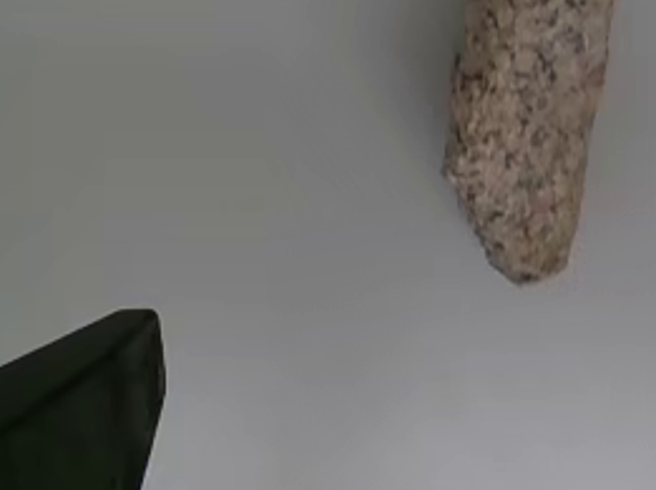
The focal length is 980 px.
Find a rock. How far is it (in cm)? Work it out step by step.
Position in the image: (529, 71)
Opposite edges: (453, 81), (596, 107)
Span in pixels = sqrt((596 - 453)^2 + (107 - 81)^2) = 145 px
Physical span ≈ 2.6 cm
Distance = focal length * physical span / span in pixels = 980 * 2.6 / 145 = 17.6 cm
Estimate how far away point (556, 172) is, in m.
0.173
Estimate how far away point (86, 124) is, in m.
0.184
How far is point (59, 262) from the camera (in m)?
0.189
